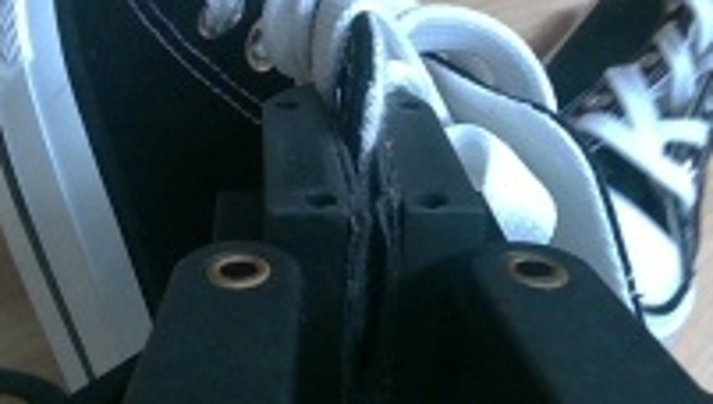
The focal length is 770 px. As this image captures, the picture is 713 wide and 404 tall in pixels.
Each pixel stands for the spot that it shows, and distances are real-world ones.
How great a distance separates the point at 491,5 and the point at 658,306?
193 mm

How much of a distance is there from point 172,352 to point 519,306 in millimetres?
31

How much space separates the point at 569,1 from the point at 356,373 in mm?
389

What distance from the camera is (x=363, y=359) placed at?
8.7 cm

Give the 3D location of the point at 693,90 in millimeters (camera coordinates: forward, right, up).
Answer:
(291, 121, 41)

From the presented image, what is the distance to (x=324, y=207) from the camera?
0.09 metres

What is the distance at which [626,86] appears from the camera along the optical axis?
0.28 metres

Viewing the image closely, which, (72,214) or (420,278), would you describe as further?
(72,214)

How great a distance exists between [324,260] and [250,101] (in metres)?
0.07

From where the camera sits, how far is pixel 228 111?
143mm

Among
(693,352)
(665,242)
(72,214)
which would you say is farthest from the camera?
(693,352)

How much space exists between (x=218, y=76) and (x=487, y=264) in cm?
8.5

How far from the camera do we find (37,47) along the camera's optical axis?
12.2cm

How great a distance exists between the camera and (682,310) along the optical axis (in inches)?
10.29

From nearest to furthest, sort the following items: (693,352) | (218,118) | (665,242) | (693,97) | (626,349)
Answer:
(626,349) → (218,118) → (665,242) → (693,97) → (693,352)

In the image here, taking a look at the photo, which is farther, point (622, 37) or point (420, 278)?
point (622, 37)

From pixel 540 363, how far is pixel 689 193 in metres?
0.23

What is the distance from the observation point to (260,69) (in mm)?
143

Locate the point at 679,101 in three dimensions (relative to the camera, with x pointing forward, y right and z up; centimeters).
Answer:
(28.7, 11.4, 3.7)

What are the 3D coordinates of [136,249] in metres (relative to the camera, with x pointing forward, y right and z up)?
(0.112, -0.033, -0.007)

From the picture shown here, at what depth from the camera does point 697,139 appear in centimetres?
28.5

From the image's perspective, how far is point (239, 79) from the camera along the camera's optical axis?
5.75 inches

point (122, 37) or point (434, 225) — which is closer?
point (434, 225)
